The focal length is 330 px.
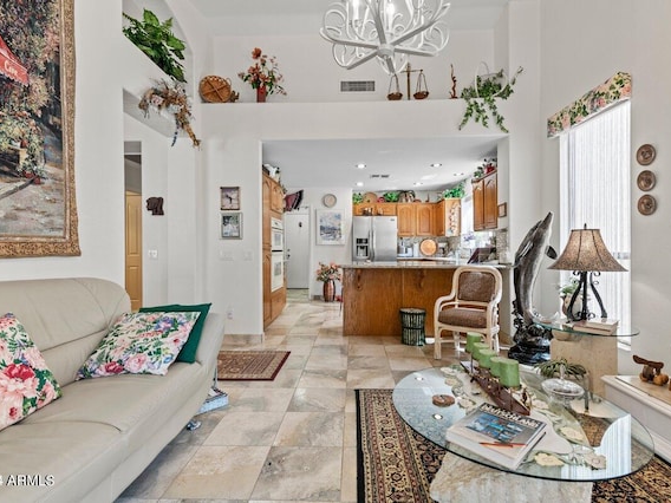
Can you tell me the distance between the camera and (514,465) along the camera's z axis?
1.04m

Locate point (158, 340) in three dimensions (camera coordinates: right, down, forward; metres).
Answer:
(-0.95, 0.48, 1.83)

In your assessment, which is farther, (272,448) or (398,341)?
(398,341)

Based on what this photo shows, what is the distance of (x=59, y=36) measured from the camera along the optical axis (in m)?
2.09

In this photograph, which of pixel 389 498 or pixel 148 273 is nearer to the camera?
pixel 389 498

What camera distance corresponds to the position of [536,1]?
3584mm

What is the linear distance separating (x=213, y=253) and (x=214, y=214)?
0.47 m

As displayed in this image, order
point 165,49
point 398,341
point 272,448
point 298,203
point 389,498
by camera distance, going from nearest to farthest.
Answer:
point 389,498 < point 272,448 < point 165,49 < point 398,341 < point 298,203

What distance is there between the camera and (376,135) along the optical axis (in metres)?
3.87

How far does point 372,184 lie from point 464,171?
1.83m

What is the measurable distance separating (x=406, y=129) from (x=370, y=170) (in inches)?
64.0

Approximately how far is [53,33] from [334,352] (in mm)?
3305

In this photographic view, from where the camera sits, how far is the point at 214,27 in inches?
167

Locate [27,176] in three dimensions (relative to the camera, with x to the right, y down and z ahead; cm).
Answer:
(-167, -41, 188)

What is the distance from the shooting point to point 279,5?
390 centimetres

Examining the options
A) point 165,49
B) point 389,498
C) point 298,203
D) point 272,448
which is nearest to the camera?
point 389,498

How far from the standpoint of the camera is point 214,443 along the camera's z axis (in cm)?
195

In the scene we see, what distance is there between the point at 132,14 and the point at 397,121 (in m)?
3.09

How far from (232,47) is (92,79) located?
2.52 metres

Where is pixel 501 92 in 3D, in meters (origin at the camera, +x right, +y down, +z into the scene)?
(1.87, -1.78, 3.68)

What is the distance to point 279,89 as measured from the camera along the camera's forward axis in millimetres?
4335

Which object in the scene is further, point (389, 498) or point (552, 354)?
point (552, 354)

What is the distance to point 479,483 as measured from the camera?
1.28 meters
